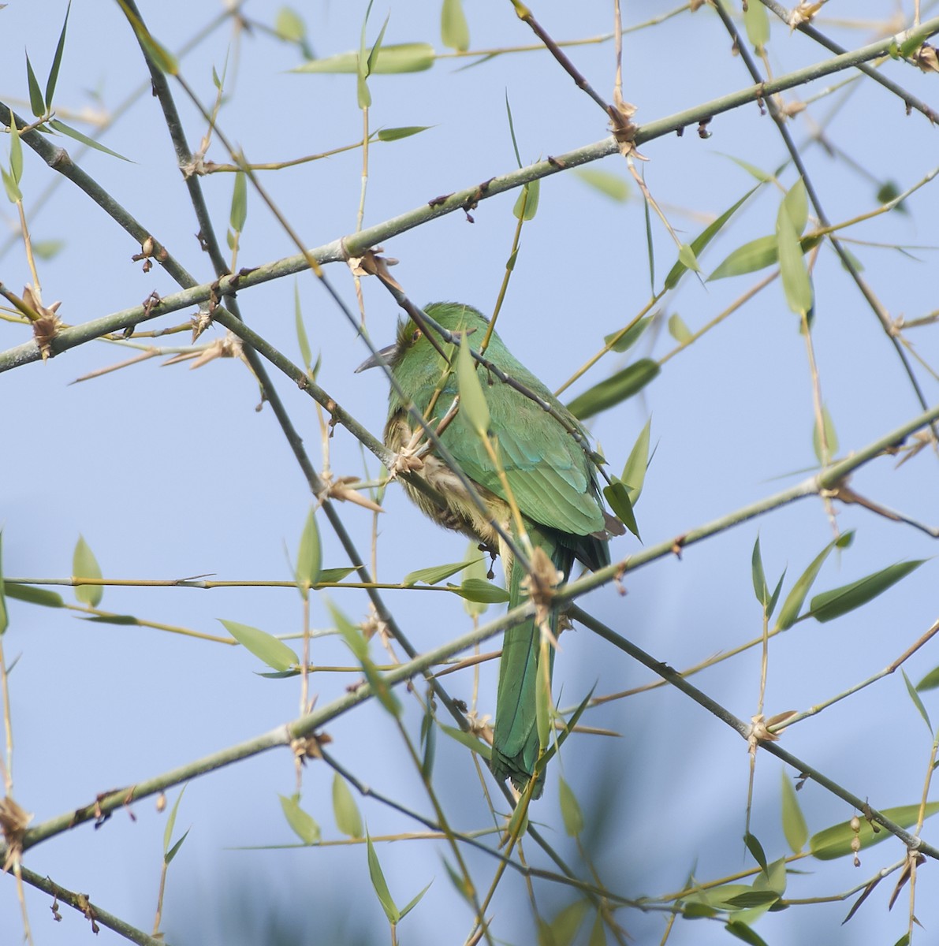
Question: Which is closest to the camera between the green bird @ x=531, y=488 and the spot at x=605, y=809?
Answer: The spot at x=605, y=809

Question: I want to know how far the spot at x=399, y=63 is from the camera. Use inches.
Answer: 25.0 inches

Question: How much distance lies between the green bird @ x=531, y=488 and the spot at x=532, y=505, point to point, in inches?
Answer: 0.6 inches

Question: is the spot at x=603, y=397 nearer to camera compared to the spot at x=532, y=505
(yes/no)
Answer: Yes

